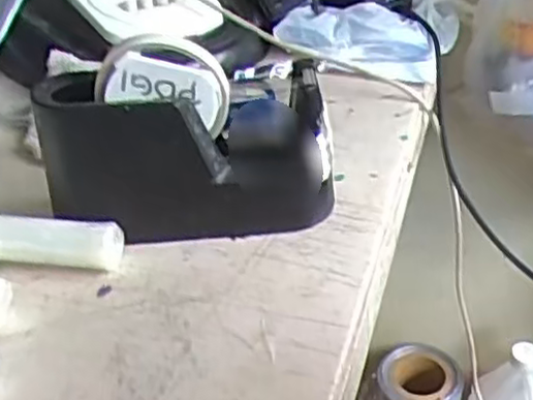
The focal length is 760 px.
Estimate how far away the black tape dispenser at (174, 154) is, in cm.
50.5
